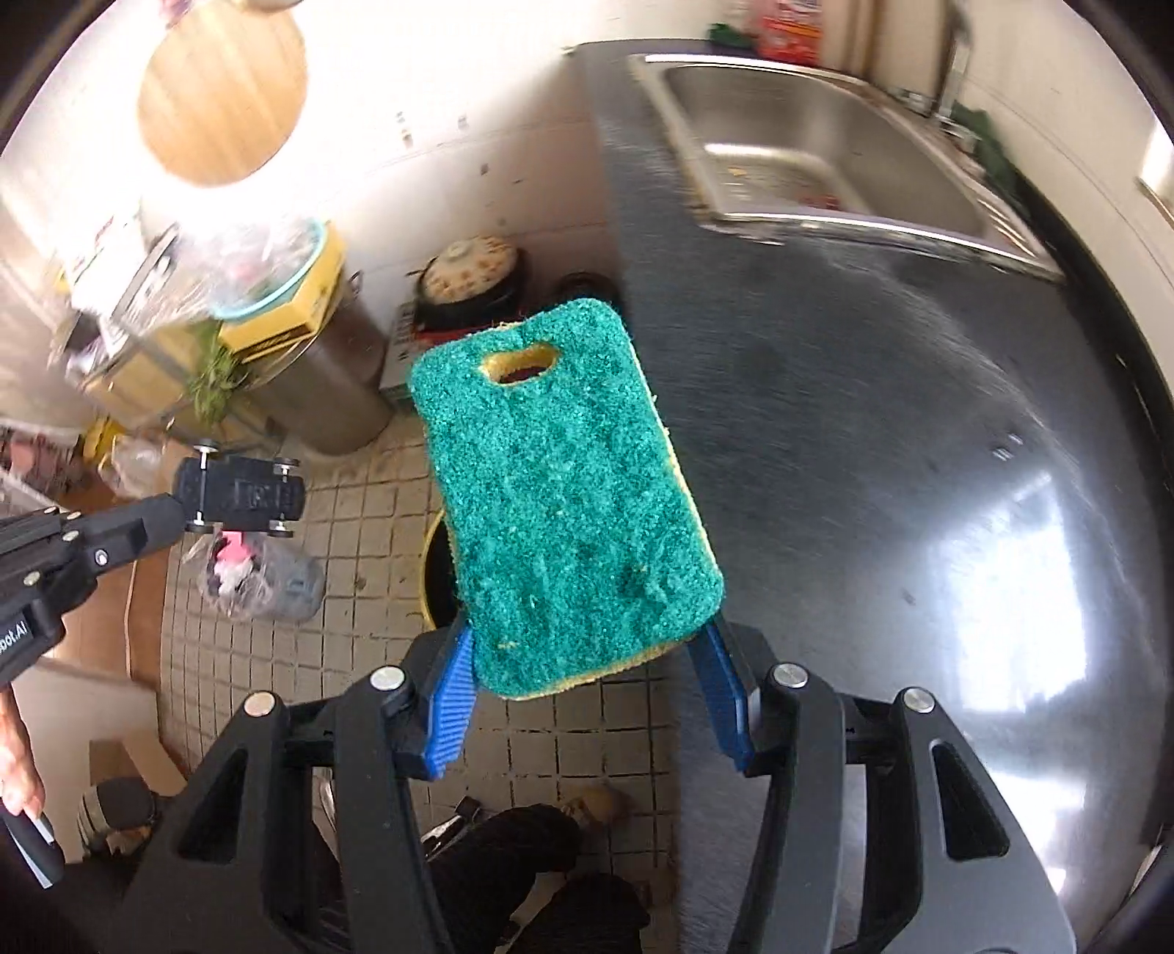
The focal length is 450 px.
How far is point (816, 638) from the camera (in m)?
0.154
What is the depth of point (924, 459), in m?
0.174
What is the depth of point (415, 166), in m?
0.747
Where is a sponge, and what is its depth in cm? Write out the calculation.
Pixel: (580, 548)
Edges: (450, 535), (675, 459)
Size in pixels = sqrt((675 - 450)^2 + (535 - 459)^2) = 237 px
True size ≈ 5.5 cm
Distance = focal length * true size / size in pixels = 450 * 5.5 / 237 = 10.4 cm
